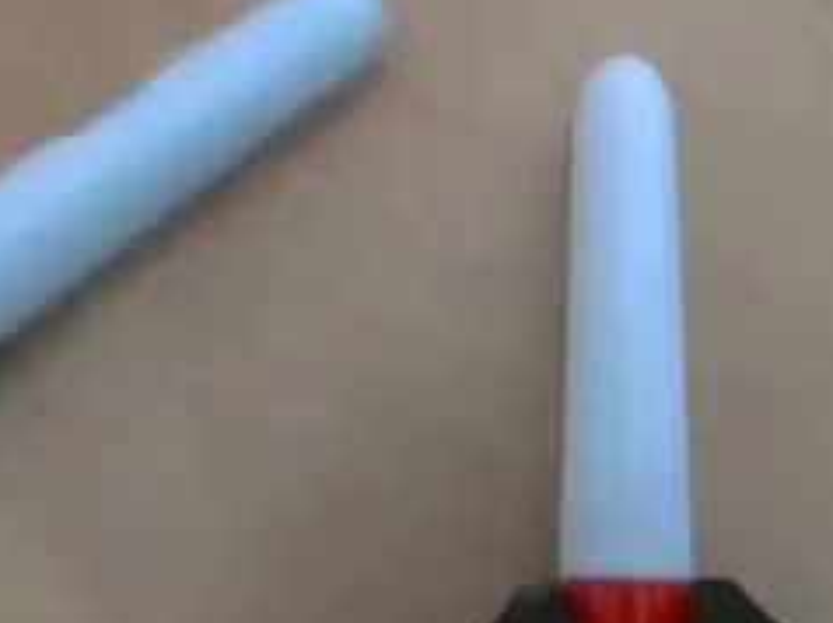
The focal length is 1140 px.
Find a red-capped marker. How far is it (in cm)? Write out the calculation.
Position in the image: (621, 551)
Endpoints: (561, 539), (691, 539)
Size in the image = 691 - 561 = 130 px
Real size ≈ 1.1 cm
Depth = focal length * real size / size in the image = 1140 * 1.1 / 130 = 9.6 cm
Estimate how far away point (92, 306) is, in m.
0.11
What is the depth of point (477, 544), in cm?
11.3
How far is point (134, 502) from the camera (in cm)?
11.1
